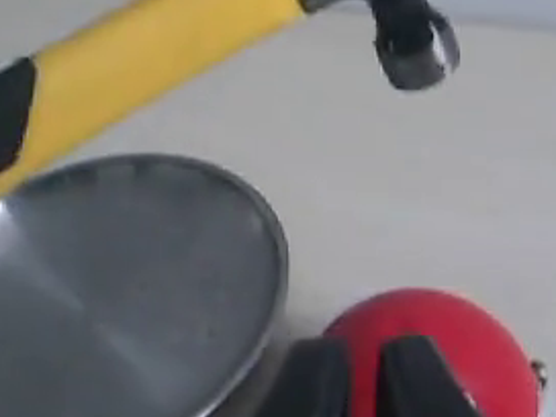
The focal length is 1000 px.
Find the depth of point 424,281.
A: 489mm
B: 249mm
A
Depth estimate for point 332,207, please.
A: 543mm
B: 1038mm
A
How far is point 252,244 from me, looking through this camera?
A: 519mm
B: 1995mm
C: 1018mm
A
